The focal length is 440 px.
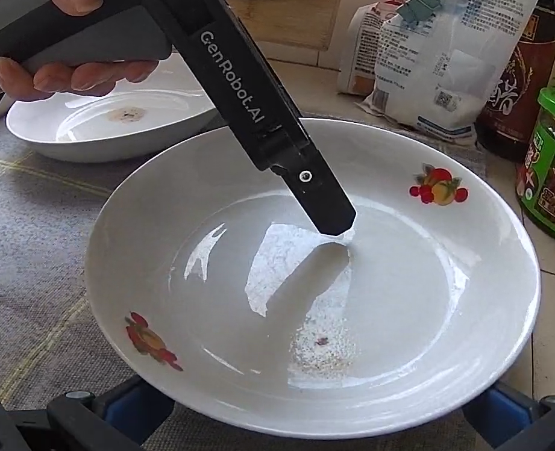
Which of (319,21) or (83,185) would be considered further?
(319,21)

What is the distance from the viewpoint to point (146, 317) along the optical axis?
144 millimetres

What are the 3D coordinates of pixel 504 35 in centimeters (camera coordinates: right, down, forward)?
(15.7, -14.0, 27.0)

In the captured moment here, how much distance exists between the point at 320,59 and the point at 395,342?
1.281 ft

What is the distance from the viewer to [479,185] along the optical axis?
7.33 inches

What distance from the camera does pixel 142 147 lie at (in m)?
0.274

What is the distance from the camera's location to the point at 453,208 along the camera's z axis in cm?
19.3

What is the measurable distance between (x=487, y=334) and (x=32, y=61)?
212 mm

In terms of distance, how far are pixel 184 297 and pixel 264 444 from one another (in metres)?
0.061

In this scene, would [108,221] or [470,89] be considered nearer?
[108,221]

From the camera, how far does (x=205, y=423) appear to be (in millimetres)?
149

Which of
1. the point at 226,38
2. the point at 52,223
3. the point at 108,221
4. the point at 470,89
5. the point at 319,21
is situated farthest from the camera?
the point at 319,21

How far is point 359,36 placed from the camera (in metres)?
0.374

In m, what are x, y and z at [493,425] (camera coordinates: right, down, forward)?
(0.055, 0.051, 0.097)

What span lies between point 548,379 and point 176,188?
0.614 feet

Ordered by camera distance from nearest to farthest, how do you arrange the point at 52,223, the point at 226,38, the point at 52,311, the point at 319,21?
the point at 226,38 < the point at 52,311 < the point at 52,223 < the point at 319,21

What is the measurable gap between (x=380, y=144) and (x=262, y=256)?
84mm

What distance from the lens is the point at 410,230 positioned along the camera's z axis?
0.197m

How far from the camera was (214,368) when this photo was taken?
0.136 metres

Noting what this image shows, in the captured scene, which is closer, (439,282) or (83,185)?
(439,282)

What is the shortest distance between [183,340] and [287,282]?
48 millimetres

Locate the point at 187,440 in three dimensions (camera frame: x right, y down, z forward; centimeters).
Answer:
(-3.3, 7.5, 14.3)

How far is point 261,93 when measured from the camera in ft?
0.460
